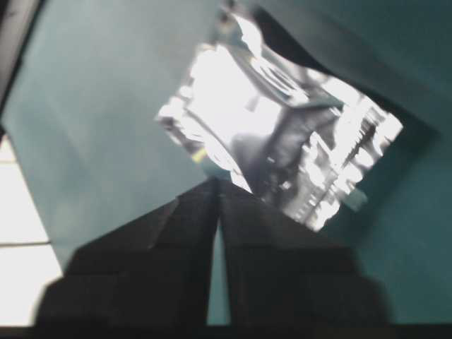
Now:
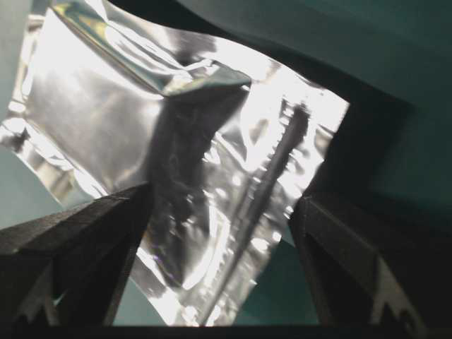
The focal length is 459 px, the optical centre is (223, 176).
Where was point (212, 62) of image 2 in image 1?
[322, 90]
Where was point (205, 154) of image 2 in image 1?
[305, 143]
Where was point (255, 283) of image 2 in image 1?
[321, 225]
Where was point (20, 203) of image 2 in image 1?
[160, 162]
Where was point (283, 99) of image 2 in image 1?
[364, 118]
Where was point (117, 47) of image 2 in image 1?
[261, 72]
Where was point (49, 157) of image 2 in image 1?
[192, 134]
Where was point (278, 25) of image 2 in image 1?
[366, 75]
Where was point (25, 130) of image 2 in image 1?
[178, 113]
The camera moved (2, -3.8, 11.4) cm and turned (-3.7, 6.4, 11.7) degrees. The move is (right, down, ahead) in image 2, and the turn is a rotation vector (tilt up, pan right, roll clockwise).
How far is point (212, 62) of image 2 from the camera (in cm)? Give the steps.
Match in image 1: (322, 90)
Lens distortion: small
With the camera's turn undone = (322, 90) rotated by (3.7, -6.4, -11.7) degrees = (248, 47)
Disparity in x = 248 - 212 = 36 px
Pixels from centre = 248 - 223 = 25 px
Depth = (focal length × move right - pixels from centre × move ahead) / disparity = (459 × 2 - 25 × 11.4) / 36 = (918 - 285) / 36 = 633 / 36 = 17.6 cm
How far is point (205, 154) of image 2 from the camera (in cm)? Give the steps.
Match in image 1: (305, 143)
Lens distortion: small
With the camera's turn undone = (305, 143) rotated by (3.7, -6.4, -11.7) degrees = (242, 103)
Disparity in y = 103 - 154 = -51 px
Pixels from centre = 103 - 176 = -73 px
Depth = (focal length × move down - pixels from centre × move ahead) / disparity = (459 × (-3.8) - (-73) × 11.4) / (-51) = (-1744.2 - (-832.2)) / (-51) = -912 / (-51) = 17.9 cm
